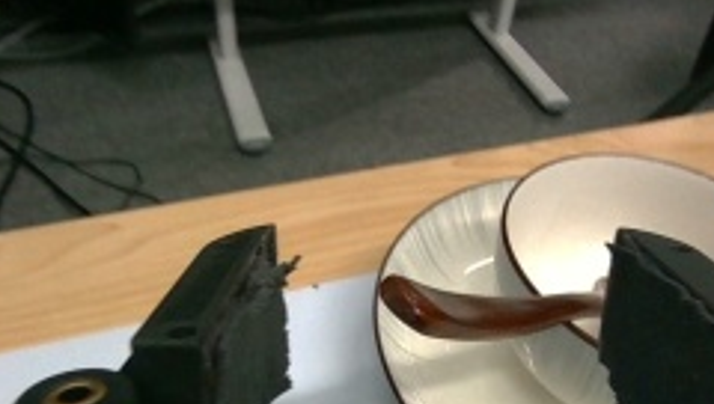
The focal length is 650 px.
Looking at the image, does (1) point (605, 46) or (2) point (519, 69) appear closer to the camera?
(2) point (519, 69)

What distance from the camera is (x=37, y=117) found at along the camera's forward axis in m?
1.427

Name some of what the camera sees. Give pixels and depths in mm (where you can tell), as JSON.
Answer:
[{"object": "brown spoon", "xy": [483, 310]}, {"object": "saucer", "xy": [453, 390], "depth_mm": 242}, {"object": "white bowl", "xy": [706, 218], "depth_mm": 248}]

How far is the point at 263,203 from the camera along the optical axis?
0.363 meters

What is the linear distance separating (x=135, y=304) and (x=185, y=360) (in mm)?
250

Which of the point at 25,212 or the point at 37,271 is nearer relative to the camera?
the point at 37,271

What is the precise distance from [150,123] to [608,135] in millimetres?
1176

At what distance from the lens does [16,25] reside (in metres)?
1.708

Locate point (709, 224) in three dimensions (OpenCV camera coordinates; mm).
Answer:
(139, 9, 247)

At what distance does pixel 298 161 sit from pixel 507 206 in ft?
3.767

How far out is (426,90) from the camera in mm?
1601

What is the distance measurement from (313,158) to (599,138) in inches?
38.29

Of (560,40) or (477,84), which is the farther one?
(560,40)

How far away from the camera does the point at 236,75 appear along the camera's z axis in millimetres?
1509

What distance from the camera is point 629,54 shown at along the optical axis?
5.939ft

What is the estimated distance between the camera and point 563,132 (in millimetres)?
1497

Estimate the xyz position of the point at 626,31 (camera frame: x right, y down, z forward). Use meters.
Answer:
(0.801, -0.506, 1.926)

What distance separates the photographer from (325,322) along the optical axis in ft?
0.906
